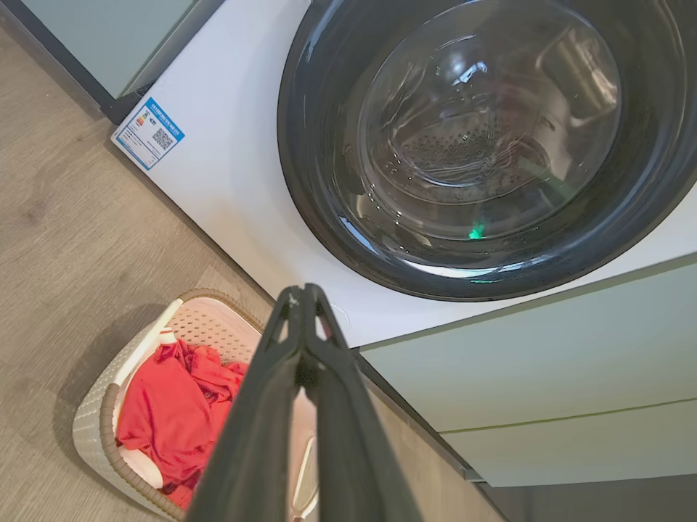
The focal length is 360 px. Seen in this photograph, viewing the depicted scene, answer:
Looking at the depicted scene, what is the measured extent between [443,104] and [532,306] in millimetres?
382

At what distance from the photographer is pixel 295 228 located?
0.573 meters

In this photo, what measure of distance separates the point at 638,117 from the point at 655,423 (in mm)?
791

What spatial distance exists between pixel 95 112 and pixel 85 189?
15.7cm

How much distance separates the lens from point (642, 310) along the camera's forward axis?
60.6cm

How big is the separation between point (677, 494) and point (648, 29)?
1.237 m

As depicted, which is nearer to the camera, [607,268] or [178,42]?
[178,42]

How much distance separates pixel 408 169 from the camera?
1.632ft

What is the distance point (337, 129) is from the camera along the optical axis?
0.447 metres

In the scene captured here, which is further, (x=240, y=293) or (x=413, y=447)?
(x=413, y=447)

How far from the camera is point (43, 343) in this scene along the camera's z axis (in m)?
0.384

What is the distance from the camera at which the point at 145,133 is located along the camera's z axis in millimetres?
502

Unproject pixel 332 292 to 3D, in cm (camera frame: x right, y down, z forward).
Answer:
(-3.0, 5.8, 66.1)

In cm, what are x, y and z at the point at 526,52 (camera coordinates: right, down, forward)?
(18.7, -22.0, 38.2)

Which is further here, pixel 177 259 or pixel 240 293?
pixel 240 293

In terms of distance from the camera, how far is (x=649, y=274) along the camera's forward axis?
554 mm

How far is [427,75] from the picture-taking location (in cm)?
41.6

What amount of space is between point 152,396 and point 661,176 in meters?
0.633

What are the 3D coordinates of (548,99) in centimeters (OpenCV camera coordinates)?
(22.3, -18.1, 41.0)

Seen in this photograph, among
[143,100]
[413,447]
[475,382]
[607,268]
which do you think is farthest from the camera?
[413,447]

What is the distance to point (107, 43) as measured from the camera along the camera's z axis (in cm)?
43.1

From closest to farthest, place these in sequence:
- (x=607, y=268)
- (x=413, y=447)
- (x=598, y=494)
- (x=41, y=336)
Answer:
(x=41, y=336), (x=607, y=268), (x=413, y=447), (x=598, y=494)

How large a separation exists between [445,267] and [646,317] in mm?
358
